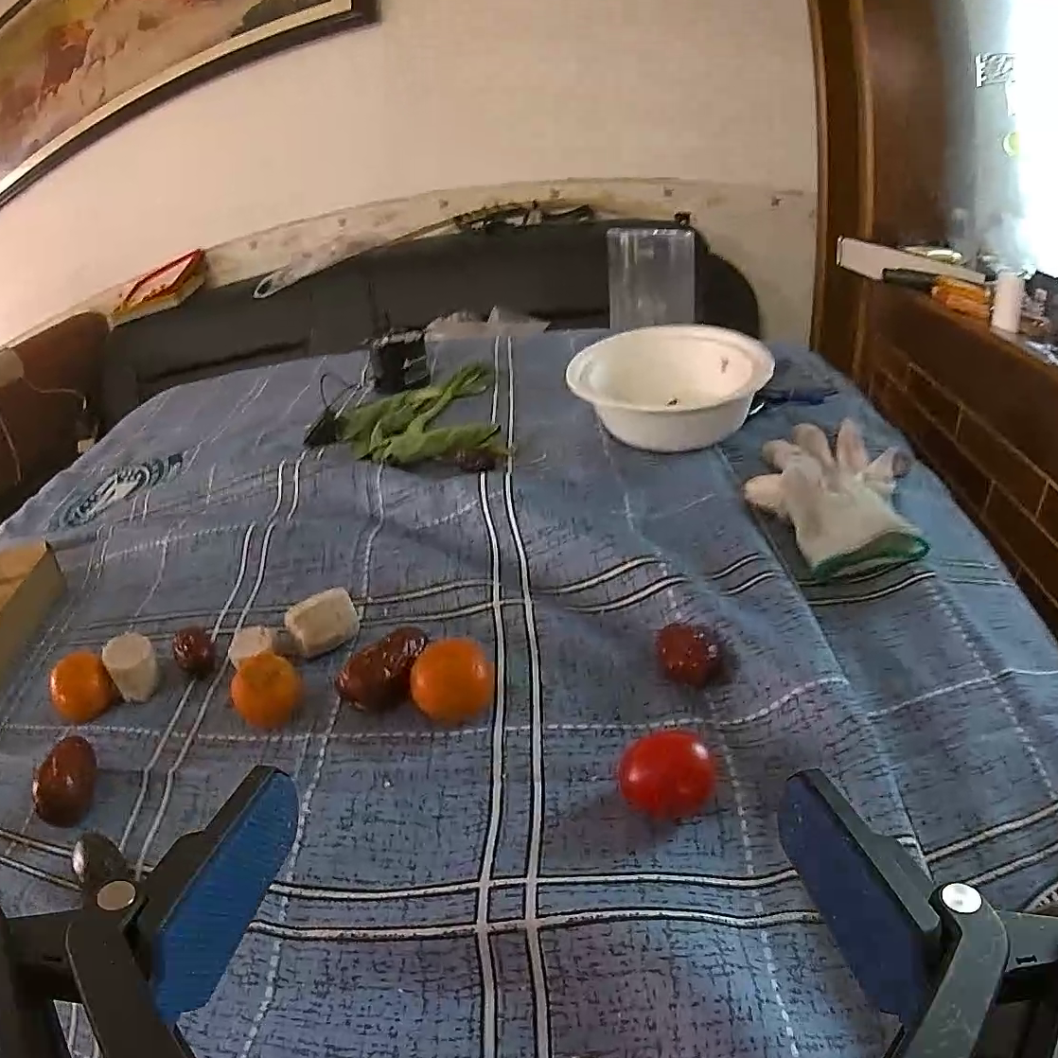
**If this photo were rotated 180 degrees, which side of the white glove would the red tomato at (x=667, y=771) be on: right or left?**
right

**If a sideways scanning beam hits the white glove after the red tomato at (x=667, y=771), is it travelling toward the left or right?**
right

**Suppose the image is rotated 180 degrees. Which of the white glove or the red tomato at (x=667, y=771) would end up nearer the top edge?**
the red tomato

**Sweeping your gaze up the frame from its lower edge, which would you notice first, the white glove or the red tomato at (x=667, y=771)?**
the red tomato

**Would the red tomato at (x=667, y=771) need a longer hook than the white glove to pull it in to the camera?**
no

